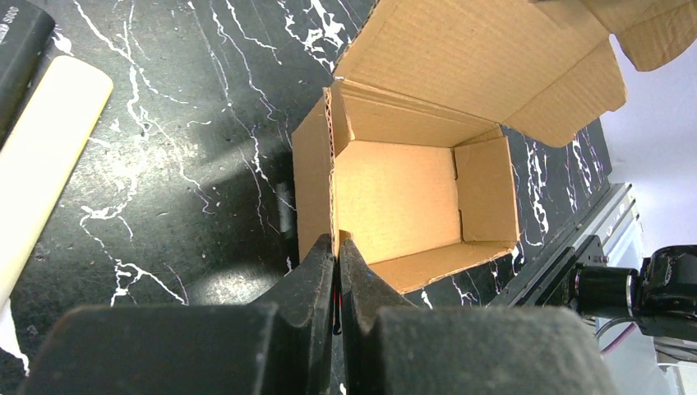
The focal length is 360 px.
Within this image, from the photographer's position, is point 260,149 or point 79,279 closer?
point 79,279

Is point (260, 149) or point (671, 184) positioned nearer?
point (260, 149)

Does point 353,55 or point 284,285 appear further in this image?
point 353,55

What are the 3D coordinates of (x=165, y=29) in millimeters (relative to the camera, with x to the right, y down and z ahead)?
(-96, -94, 192)

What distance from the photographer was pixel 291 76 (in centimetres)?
23.7

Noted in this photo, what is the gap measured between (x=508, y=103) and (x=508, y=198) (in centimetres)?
8.2

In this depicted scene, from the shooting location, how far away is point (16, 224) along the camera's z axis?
0.458 feet

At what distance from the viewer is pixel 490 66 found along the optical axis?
187 mm

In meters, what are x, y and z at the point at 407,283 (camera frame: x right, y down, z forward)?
(0.038, 0.049, 0.210)

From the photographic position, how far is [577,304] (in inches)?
17.23

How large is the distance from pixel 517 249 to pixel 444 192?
152mm

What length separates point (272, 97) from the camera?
0.744ft

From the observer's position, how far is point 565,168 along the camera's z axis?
48.1cm

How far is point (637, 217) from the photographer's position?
2.070 ft

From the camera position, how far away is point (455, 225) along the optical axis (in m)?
0.30

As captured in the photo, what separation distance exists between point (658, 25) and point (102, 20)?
10.72 inches

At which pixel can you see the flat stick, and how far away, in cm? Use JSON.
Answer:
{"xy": [44, 157], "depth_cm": 14.5}

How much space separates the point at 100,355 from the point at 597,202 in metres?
0.65
